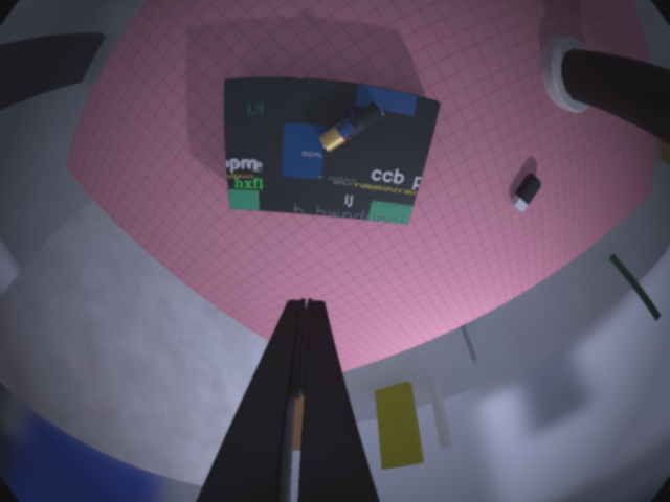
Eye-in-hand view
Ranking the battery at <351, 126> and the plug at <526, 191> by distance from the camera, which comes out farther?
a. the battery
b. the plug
b. the plug

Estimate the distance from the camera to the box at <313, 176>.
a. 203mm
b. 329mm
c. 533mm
a. 203mm

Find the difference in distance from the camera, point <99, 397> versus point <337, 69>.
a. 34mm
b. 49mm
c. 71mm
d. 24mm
c. 71mm

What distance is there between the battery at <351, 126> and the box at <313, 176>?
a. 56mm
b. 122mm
a. 56mm

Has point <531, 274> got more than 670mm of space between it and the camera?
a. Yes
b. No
b. No

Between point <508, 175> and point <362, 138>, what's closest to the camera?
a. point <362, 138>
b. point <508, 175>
a. point <362, 138>

